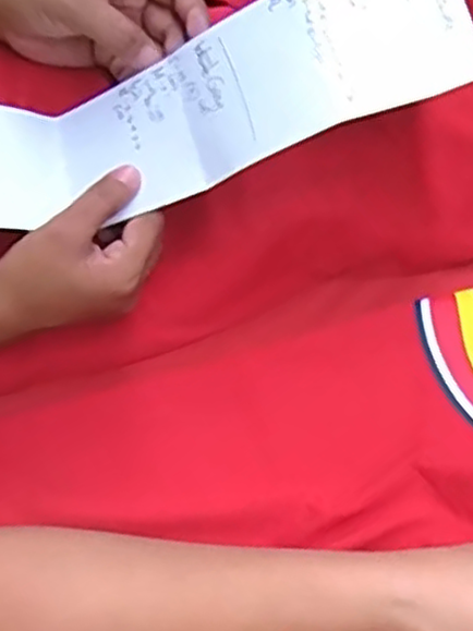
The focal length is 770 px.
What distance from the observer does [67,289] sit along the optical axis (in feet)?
1.345

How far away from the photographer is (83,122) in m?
0.457

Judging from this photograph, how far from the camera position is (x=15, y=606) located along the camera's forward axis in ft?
1.024

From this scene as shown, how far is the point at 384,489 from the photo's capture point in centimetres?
43.0

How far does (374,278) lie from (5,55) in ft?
0.883

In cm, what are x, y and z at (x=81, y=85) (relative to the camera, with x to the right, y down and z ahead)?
(-9.3, -13.7, 45.7)

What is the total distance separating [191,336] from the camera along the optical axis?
492 millimetres

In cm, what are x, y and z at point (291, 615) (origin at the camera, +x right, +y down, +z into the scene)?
(2.2, 12.1, 31.4)

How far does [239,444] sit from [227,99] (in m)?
0.193

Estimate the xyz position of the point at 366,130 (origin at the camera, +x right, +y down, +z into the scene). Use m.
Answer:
(0.079, -0.113, 0.475)

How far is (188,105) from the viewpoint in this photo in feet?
1.387

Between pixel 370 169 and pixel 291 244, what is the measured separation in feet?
0.220

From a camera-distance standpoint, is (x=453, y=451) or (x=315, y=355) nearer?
(x=453, y=451)

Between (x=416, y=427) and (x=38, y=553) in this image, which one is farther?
(x=416, y=427)

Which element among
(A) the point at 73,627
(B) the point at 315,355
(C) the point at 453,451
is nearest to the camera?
(A) the point at 73,627

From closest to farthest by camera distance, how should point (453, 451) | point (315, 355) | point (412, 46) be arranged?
point (412, 46)
point (453, 451)
point (315, 355)

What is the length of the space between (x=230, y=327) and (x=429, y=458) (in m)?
0.147

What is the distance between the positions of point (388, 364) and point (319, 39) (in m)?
0.197

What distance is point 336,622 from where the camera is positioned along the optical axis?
314 mm

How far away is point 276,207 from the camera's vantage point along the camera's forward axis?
0.470 metres

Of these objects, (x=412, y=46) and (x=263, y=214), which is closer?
(x=412, y=46)

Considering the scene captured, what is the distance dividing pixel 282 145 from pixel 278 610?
8.63 inches

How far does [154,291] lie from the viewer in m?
0.469
